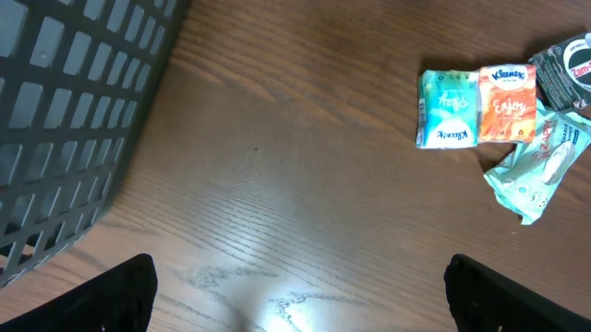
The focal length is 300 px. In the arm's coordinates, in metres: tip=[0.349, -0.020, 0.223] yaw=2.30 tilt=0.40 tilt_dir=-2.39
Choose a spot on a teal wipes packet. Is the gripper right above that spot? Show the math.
Teal wipes packet: at (524, 180)
Going straight down, the gripper lands at: (299, 185)
Gap right in the picture ≈ 0.214 m
Gap up in the picture ≈ 0.013 m
Picture right, in the arm's axes = (cos(yaw), sin(yaw)) = (cos(2.30), sin(2.30)) = (-0.666, 0.746)
Picture up, in the arm's axes = (-sin(yaw), cos(yaw)) = (-0.746, -0.666)
Move = gap right × picture right + gap up × picture up = 0.214 × (-0.666, 0.746) + 0.013 × (-0.746, -0.666) = (-0.152, 0.151) m
New position = tip + move = (0.349, -0.020) + (-0.152, 0.151) = (0.197, 0.131) m
Distance to move = √((-0.152)² + 0.151²) = 0.214 m
Lined up (within 0.02 m)? 0.214 ≥ 0.02, so no
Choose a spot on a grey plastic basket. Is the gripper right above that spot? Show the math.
Grey plastic basket: at (85, 49)
Going straight down, the gripper lands at: (299, 185)
Gap right in the picture ≈ -0.133 m
Gap up in the picture ≈ 0.100 m
Picture right, in the arm's axes = (cos(yaw), sin(yaw)) = (cos(2.30), sin(2.30)) = (-0.666, 0.746)
Picture up, in the arm's axes = (-sin(yaw), cos(yaw)) = (-0.746, -0.666)
Move = gap right × picture right + gap up × picture up = -0.133 × (-0.666, 0.746) + 0.100 × (-0.746, -0.666) = (0.014, -0.166) m
New position = tip + move = (0.349, -0.020) + (0.014, -0.166) = (0.363, -0.186) m
Distance to move = √(0.014² + (-0.166)²) = 0.167 m
Lined up (within 0.02 m)? 0.167 ≥ 0.02, so no
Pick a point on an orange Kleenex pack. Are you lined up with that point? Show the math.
Orange Kleenex pack: at (508, 79)
Going straight down, the gripper lands at: (299, 185)
Gap right in the picture ≈ 0.197 m
Gap up in the picture ≈ 0.107 m
Picture right, in the arm's axes = (cos(yaw), sin(yaw)) = (cos(2.30), sin(2.30)) = (-0.666, 0.746)
Picture up, in the arm's axes = (-sin(yaw), cos(yaw)) = (-0.746, -0.666)
Move = gap right × picture right + gap up × picture up = 0.197 × (-0.666, 0.746) + 0.107 × (-0.746, -0.666) = (-0.211, 0.076) m
New position = tip + move = (0.349, -0.020) + (-0.211, 0.076) = (0.138, 0.056) m
Distance to move = √((-0.211)² + 0.076²) = 0.224 m
Lined up (within 0.02 m)? 0.224 ≥ 0.02, so no
